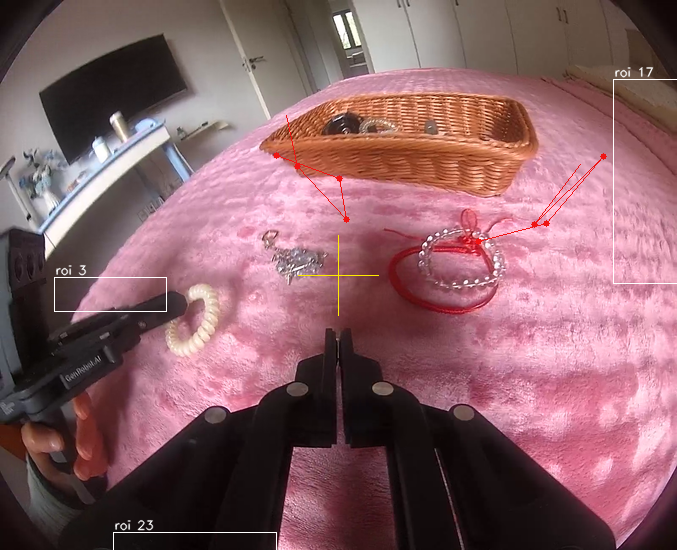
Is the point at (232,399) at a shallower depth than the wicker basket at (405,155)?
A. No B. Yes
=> B
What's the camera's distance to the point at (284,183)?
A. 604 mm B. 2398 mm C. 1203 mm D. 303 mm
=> D
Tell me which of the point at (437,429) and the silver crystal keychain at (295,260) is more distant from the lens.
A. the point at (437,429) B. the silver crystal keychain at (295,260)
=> B
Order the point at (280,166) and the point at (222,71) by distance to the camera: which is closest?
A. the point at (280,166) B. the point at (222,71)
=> A
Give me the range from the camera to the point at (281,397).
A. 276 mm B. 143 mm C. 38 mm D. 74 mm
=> D
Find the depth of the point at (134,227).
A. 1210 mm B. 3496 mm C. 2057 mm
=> A
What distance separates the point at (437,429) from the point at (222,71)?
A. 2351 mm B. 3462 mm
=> A
